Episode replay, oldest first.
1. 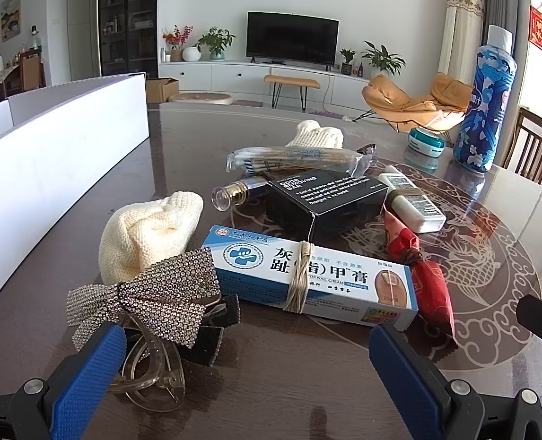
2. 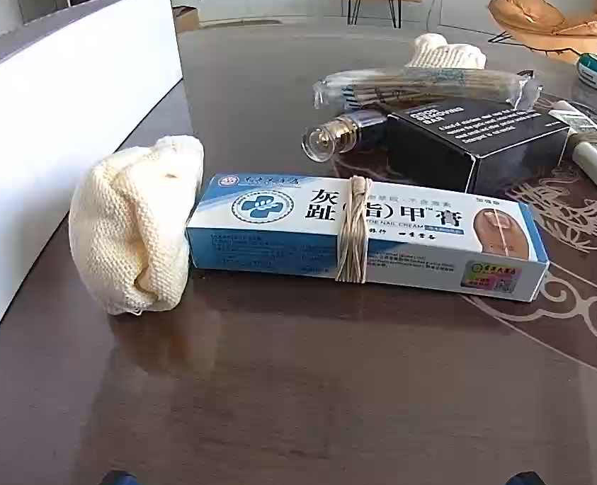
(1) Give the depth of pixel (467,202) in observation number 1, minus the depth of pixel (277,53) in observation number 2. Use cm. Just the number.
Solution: -12.5
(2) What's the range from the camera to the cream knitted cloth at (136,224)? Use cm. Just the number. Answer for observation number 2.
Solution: 14.3
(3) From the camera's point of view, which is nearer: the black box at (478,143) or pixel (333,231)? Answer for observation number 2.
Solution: pixel (333,231)
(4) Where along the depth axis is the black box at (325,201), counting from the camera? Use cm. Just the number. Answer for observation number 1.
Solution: 20.8
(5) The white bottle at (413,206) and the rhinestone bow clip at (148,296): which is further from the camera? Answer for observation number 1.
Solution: white bottle
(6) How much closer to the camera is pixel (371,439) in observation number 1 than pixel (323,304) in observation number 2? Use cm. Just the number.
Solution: 5.7
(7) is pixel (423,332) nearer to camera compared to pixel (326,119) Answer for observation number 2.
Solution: Yes.
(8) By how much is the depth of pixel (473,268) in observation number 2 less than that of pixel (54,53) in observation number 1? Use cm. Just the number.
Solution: 258.4
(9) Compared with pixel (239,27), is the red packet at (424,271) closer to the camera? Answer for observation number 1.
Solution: Yes.
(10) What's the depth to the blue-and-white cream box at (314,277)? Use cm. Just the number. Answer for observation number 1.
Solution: 17.3
